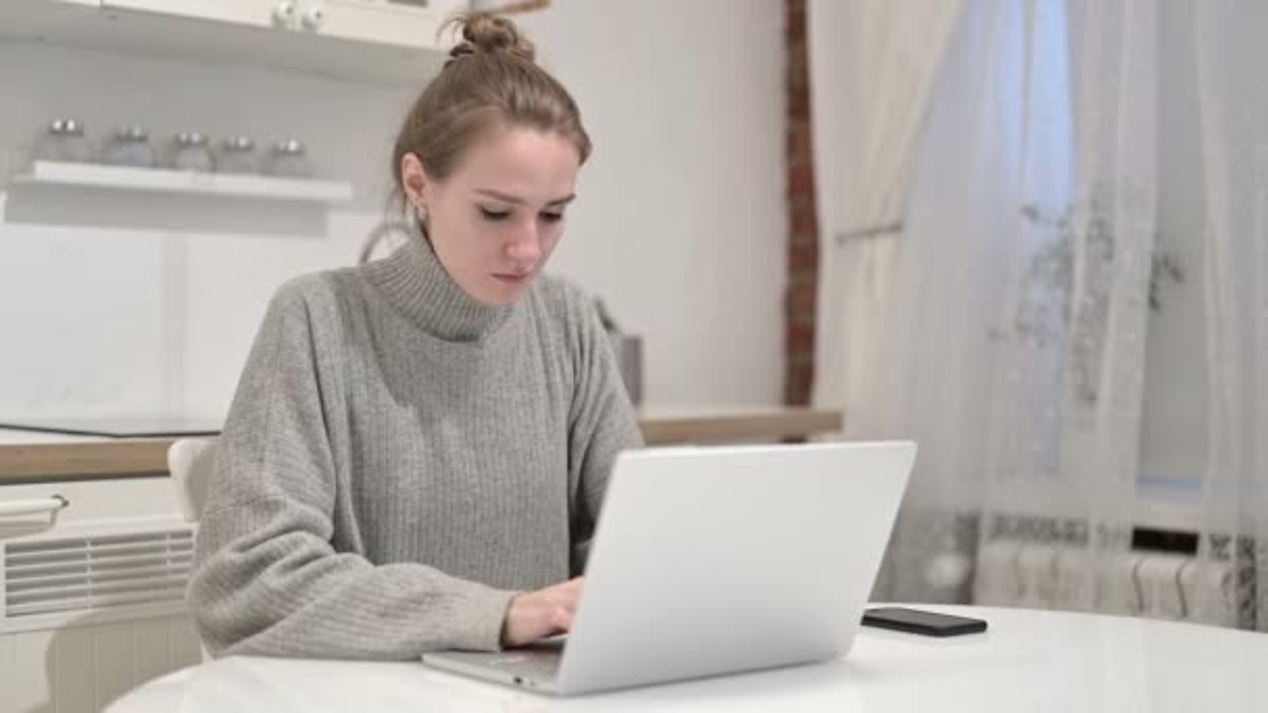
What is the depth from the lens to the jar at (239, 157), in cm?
294.9
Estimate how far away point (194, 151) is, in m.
2.87
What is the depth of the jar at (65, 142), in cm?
273.6
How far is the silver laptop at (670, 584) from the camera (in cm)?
121.9
